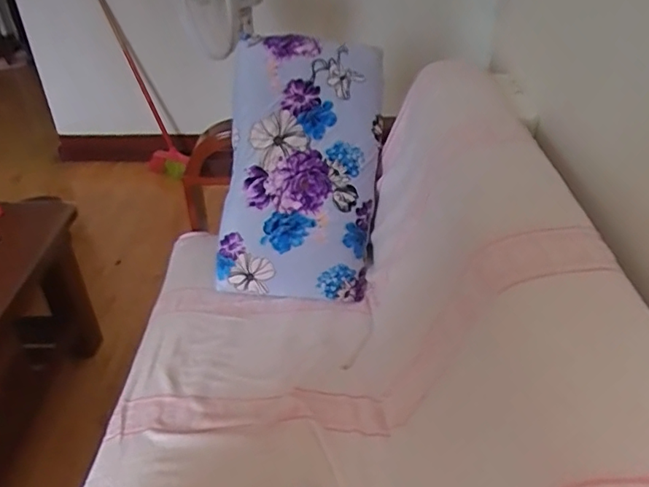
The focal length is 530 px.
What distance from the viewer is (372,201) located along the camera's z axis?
4.277 feet

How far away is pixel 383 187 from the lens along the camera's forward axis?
1308 mm

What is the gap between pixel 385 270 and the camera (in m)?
1.146

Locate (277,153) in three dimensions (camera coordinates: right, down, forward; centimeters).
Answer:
(-11.3, -21.6, 128.2)

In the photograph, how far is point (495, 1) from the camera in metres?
1.356

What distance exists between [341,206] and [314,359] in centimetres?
36.3

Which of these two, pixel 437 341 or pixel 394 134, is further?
pixel 394 134

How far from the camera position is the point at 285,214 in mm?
1252

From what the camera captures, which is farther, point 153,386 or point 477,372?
point 153,386

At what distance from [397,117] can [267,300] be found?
540 mm

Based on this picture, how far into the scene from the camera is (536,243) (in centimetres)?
65.0

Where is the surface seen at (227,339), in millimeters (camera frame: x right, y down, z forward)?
(-208, 206, 1150)

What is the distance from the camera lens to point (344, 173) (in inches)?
49.54

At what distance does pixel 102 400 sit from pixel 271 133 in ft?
2.985

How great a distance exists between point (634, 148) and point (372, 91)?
599 mm

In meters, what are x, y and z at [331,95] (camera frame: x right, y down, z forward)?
(0.017, -0.356, 1.283)

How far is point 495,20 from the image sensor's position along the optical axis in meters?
1.351

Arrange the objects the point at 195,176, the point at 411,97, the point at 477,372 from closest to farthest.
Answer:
the point at 477,372 → the point at 411,97 → the point at 195,176

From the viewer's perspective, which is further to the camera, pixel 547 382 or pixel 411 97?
pixel 411 97

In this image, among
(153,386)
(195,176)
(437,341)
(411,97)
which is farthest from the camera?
(195,176)

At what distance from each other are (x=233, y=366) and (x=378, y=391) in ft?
0.991

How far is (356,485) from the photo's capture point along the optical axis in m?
0.891

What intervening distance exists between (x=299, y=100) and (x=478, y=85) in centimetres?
43.2
